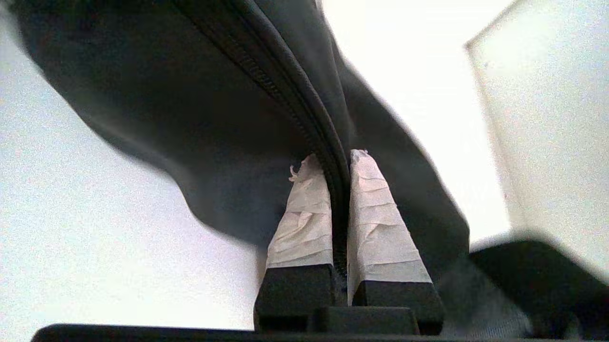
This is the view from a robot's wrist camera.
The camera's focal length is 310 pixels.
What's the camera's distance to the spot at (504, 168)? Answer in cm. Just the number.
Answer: 48.7
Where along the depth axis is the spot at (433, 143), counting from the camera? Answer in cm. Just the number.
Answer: 45.0
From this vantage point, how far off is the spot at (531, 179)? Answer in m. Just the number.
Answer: 0.452
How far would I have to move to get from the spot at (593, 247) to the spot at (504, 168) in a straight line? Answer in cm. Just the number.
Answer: 15.4
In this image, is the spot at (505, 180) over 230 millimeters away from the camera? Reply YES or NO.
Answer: YES
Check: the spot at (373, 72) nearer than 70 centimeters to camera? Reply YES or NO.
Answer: YES
